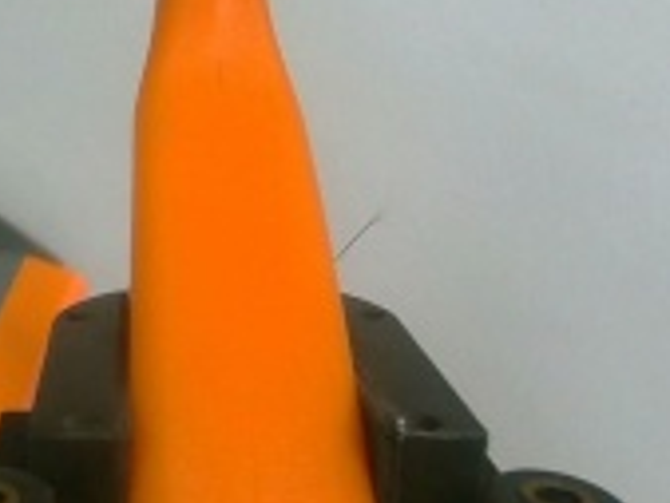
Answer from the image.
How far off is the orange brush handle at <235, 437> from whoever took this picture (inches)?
Roughly 3.2 inches.
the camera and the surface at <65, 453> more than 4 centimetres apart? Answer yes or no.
Yes.
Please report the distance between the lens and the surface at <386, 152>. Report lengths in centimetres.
Roughly 25.8 centimetres.
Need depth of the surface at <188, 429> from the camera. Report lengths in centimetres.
Roughly 8.1 centimetres.
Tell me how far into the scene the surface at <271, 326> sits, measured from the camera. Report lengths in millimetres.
Roughly 90 millimetres.
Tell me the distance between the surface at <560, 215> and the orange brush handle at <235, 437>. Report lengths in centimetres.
Roughly 18.4 centimetres.
